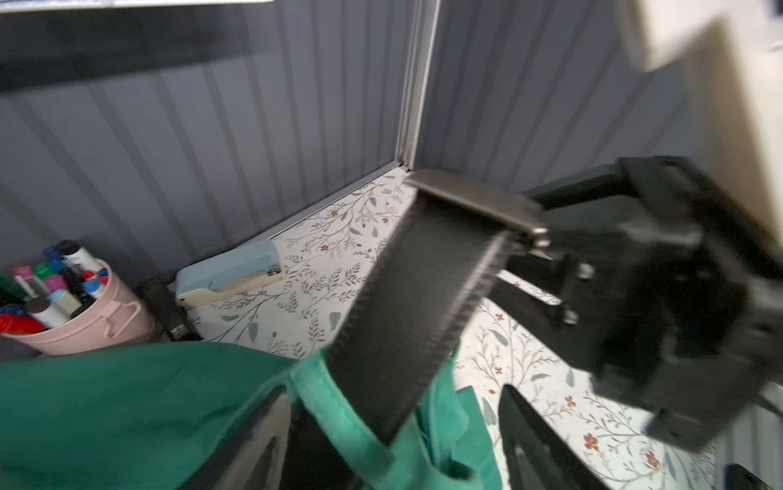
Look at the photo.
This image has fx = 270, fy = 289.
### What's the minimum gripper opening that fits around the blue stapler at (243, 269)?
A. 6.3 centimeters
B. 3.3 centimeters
A.

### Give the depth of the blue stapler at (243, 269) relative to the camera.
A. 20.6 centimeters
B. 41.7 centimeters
B.

